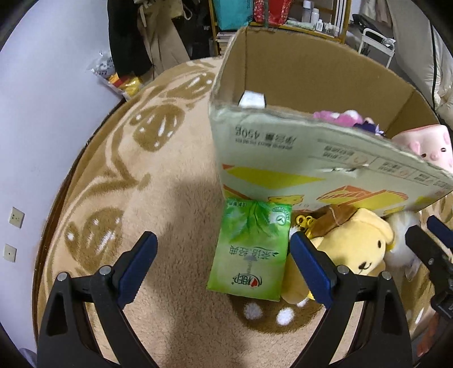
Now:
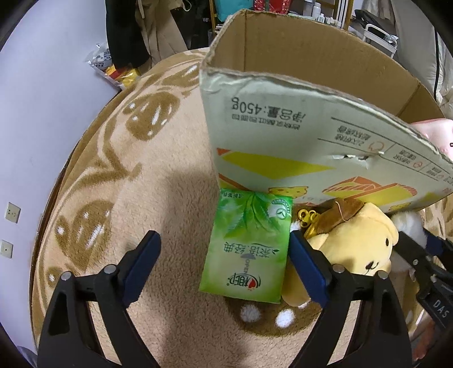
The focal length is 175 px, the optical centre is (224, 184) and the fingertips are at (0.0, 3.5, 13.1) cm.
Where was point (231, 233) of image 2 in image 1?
[236, 238]
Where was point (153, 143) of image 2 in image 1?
[160, 154]
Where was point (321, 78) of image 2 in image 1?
[318, 90]
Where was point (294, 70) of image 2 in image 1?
[292, 84]
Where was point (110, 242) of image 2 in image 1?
[121, 247]
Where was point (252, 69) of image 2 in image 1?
[252, 89]
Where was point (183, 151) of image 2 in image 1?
[189, 162]
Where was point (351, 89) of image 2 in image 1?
[346, 99]
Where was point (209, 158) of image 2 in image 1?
[213, 169]
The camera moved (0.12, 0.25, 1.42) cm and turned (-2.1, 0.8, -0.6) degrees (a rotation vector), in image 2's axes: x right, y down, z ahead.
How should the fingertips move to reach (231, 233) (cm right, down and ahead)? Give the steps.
Match in image 1: (236, 238)
Lens distortion: small
Without the rotation = (236, 238) rotated by (2.1, -0.8, 0.6) degrees = (233, 231)
Parallax in x = 233 - 231 = 2 px, too small to triangulate
Estimated depth ≈ 10.9 cm
Right of the camera ≈ 0.5 cm
Down from the camera ≈ 3.2 cm
From the fingertips = (right, down, depth) - fingertips = (0.5, 3.2, 10.9) - (0.0, 3.5, 13.1) = (0.5, -0.3, -2.2) cm
Between the fingers? yes
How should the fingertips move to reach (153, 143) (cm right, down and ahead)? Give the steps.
Match in image 1: (160, 154)
Lens distortion: small
Without the rotation = (160, 154) rotated by (2.1, -0.8, 0.6) degrees = (157, 146)
Parallax in x = 157 - 153 = 4 px, too small to triangulate
Estimated depth ≈ 18.7 cm
Right of the camera ≈ -8.1 cm
Down from the camera ≈ -4.8 cm
From the fingertips = (right, down, depth) - fingertips = (-8.1, -4.8, 18.7) - (0.0, 3.5, 13.1) = (-8.1, -8.3, 5.6) cm
Between the fingers? no
